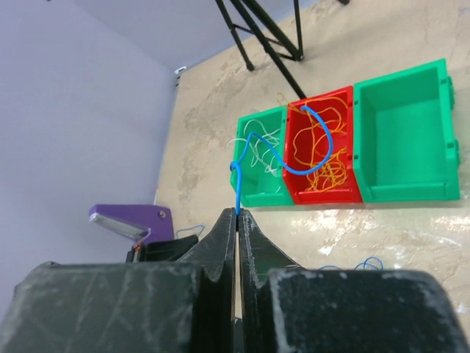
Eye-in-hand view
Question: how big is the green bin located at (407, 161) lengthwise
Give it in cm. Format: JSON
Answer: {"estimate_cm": 18.2}

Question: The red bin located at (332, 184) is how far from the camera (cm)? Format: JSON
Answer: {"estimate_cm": 48.4}

